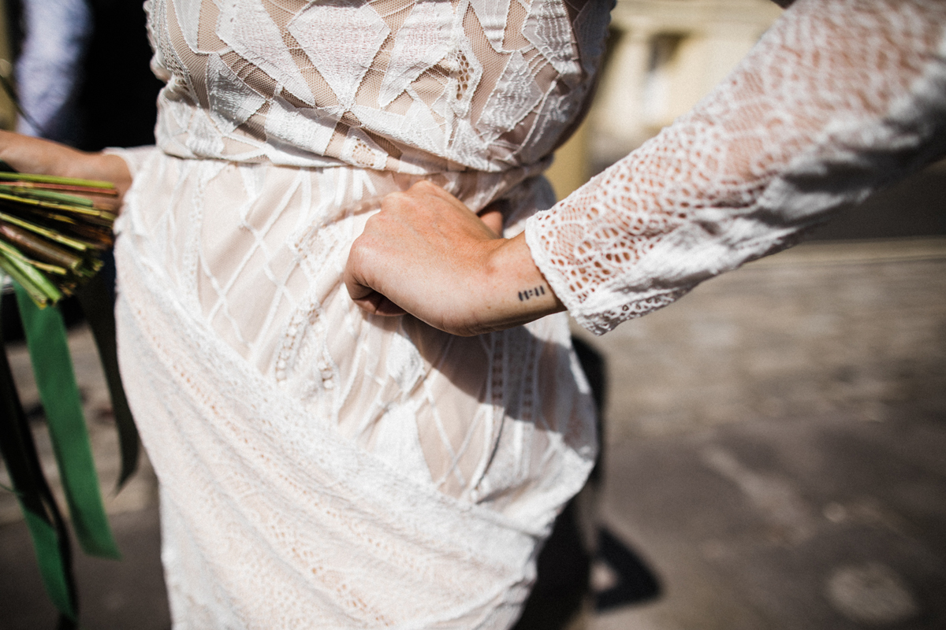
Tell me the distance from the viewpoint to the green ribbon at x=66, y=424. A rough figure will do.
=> About 48 cm.
